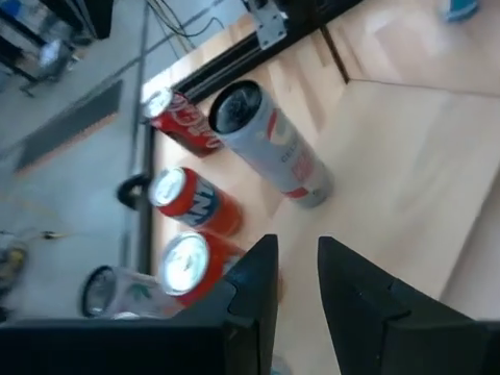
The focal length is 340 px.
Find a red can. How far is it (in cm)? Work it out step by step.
Location: (175, 116)
Edge pixels: (150, 97), (218, 148)
Size in pixels = sqrt((218 - 150)^2 + (148 - 97)^2) = 85 px
Actual size ≈ 13.2 cm
Distance from the camera = focal length * actual size / size in pixels = 340 * 13.2 / 85 = 52.8 cm
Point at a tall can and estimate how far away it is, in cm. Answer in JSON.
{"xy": [251, 125], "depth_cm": 26.8}
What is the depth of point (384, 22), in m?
0.51
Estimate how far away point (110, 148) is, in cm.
249.2
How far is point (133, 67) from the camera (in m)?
2.87
